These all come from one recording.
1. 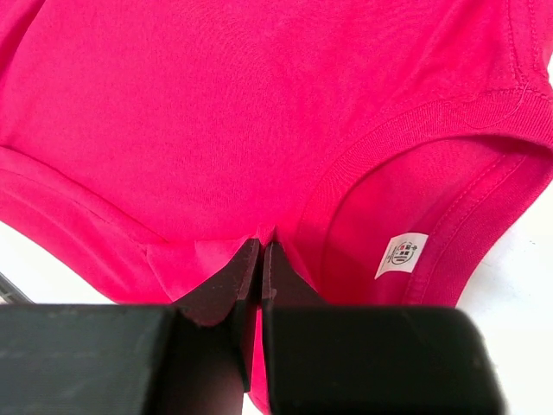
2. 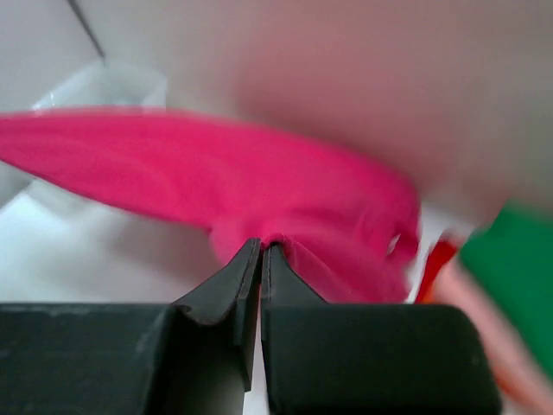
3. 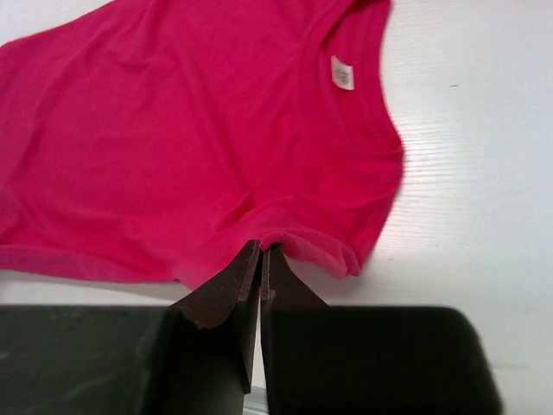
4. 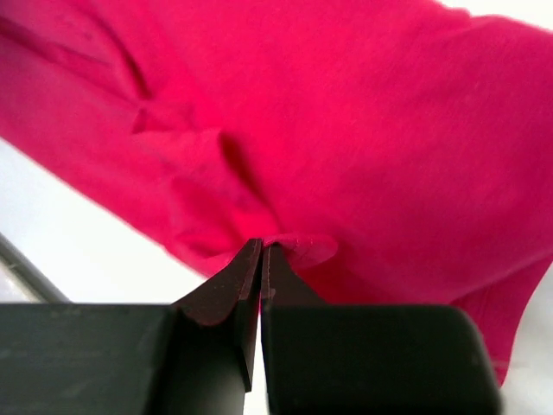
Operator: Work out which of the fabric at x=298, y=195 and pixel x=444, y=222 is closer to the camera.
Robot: pixel x=444, y=222
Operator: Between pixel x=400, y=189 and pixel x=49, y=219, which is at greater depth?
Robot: pixel x=49, y=219
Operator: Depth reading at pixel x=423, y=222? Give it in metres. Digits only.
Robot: 0.166
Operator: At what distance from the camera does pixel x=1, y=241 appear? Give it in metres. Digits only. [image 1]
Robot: 0.374
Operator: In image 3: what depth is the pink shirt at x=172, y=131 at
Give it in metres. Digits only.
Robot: 0.400
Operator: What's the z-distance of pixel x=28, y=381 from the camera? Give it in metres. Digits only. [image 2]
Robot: 0.030
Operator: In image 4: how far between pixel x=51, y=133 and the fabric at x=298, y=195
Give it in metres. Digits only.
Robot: 0.227
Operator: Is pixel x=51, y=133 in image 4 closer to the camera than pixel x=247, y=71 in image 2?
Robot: Yes.
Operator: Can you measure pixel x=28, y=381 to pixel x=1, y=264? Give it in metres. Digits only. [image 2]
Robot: 0.829
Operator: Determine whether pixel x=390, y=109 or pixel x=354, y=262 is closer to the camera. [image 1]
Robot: pixel x=390, y=109
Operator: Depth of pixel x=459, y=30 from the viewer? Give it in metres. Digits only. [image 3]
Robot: 0.309
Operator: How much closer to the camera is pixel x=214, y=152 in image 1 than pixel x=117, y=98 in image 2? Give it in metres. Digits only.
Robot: 0.666
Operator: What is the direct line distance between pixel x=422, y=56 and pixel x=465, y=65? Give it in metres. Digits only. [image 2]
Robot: 0.053
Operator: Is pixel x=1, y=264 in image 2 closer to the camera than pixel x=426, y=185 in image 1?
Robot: No.
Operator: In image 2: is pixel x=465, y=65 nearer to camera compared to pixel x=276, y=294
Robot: No.
